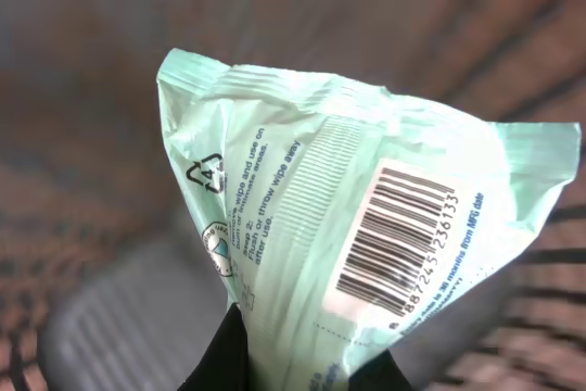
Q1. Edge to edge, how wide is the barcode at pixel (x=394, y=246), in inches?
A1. Approximately 0.6 inches.

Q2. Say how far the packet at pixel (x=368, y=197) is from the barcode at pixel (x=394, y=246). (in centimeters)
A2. Roughly 1.1 centimeters.

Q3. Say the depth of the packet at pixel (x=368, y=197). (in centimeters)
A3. About 7.1 centimeters.

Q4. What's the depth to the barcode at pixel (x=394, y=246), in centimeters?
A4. Roughly 6.5 centimeters from the viewpoint.

